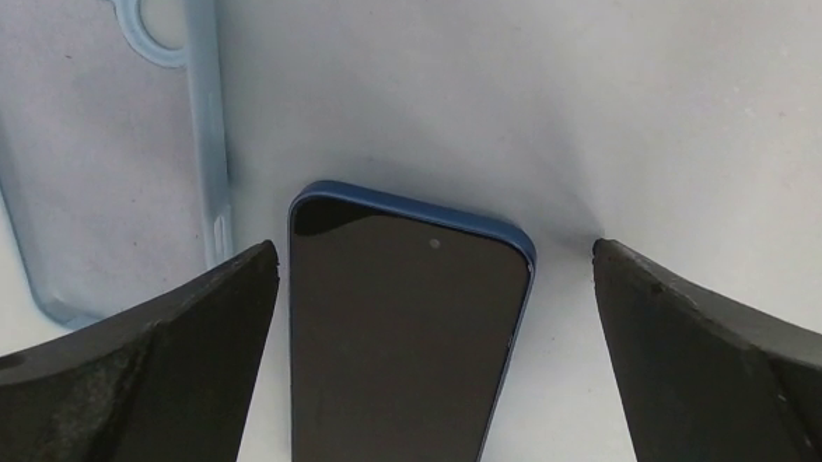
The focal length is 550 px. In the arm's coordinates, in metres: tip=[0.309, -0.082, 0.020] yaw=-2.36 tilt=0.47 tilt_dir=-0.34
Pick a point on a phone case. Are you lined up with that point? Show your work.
Phone case: at (111, 165)
Spot straight below the gripper: (444, 243)
Gap right in the picture ≈ -0.108 m
Gap up in the picture ≈ 0.014 m
Picture right, in the arm's axes = (cos(yaw), sin(yaw)) = (cos(-2.36), sin(-2.36)) = (-0.710, -0.704)
Picture up, in the arm's axes = (-sin(yaw), cos(yaw)) = (0.704, -0.710)
Move = gap right × picture right + gap up × picture up = -0.108 × (-0.710, -0.704) + 0.014 × (0.704, -0.710) = (0.087, 0.066) m
New position = tip + move = (0.309, -0.082) + (0.087, 0.066) = (0.396, -0.016) m
Distance to move = √(0.087² + 0.066²) = 0.109 m
Lined up (within 0.02 m)? 0.109 ≥ 0.02, so no
